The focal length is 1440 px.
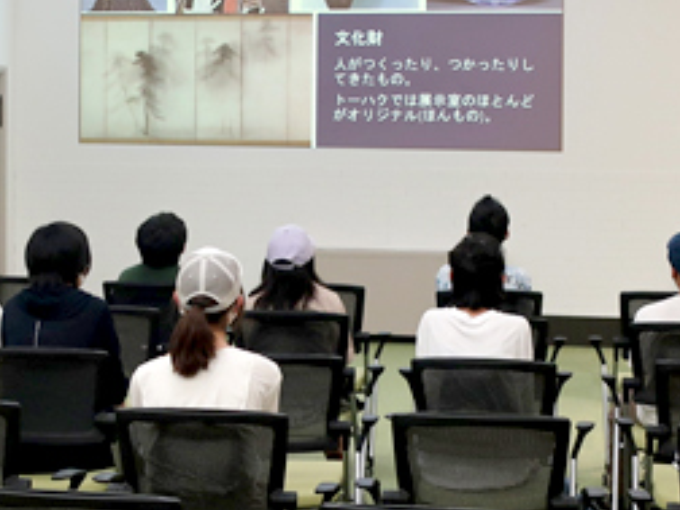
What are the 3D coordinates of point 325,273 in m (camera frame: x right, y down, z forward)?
(-0.11, 0.13, 10.04)

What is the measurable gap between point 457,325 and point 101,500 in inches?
85.7

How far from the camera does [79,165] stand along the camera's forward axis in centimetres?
1053

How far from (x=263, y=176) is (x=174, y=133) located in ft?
2.39

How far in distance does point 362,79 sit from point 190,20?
1.32 m

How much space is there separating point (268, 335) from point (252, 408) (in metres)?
1.29

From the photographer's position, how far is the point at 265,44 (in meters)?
10.1

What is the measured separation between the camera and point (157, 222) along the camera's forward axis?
5.54 m

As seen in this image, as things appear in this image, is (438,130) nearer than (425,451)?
No

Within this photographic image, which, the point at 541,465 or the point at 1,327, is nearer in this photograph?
the point at 541,465

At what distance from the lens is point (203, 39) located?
10.2 metres

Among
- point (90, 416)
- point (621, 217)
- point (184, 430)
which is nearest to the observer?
point (184, 430)

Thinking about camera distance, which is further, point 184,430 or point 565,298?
point 565,298

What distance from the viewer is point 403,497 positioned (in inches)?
138

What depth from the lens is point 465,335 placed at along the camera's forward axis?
4.64 meters

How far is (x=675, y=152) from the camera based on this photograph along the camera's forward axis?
989cm

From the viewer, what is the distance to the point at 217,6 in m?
10.1

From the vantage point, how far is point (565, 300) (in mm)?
10105

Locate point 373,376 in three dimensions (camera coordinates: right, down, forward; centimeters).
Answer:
(12, 44, 522)

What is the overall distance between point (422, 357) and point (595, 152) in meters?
5.88

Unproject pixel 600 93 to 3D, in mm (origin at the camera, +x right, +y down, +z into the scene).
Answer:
(1790, -1116, 9929)

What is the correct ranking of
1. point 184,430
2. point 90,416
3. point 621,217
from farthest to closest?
point 621,217
point 90,416
point 184,430

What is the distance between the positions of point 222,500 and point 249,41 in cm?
708
